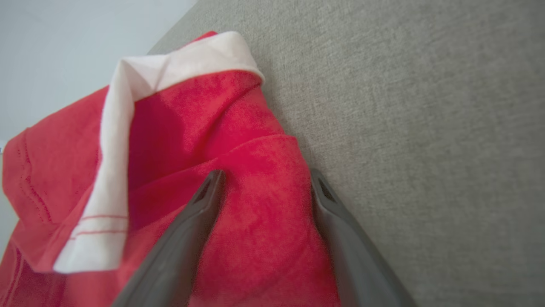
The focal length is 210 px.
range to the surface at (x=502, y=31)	0.058 metres.
